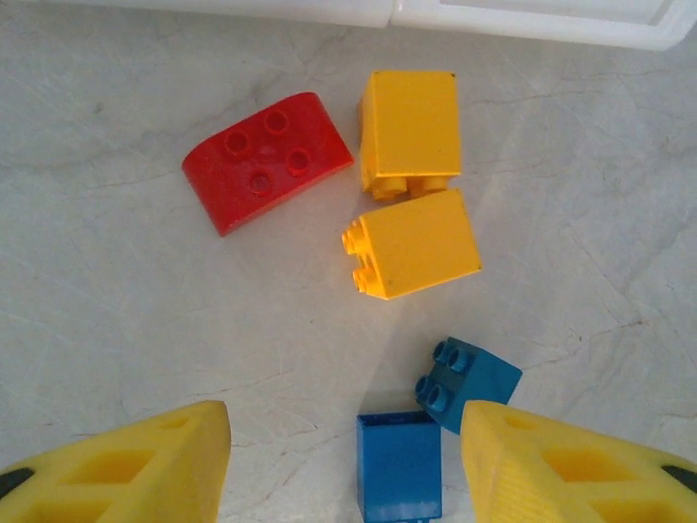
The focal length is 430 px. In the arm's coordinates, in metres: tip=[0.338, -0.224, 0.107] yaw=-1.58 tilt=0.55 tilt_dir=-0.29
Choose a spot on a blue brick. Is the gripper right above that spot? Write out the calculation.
Blue brick: at (399, 465)
Going straight down, the gripper lands at: (309, 362)
Gap right in the image ≈ 0.033 m
Gap up in the image ≈ -0.039 m
Image right, in the arm's axes = (cos(yaw), sin(yaw)) = (cos(-1.58), sin(-1.58)) = (-0.009, -1.000)
Image up, in the arm's axes = (-sin(yaw), cos(yaw)) = (1.000, -0.009)
Move = gap right · image right + gap up · image up = 0.033 · (-0.009, -1.000) + (-0.039) · (1.000, -0.009) = (-0.039, -0.033) m
Target = tip + move = (0.338, -0.224) + (-0.039, -0.033) = (0.299, -0.257) m
Length of the move = √((-0.039)² + (-0.033)²) = 0.051 m
Lined up (within 0.02 m)? 0.051 ≥ 0.02, so no
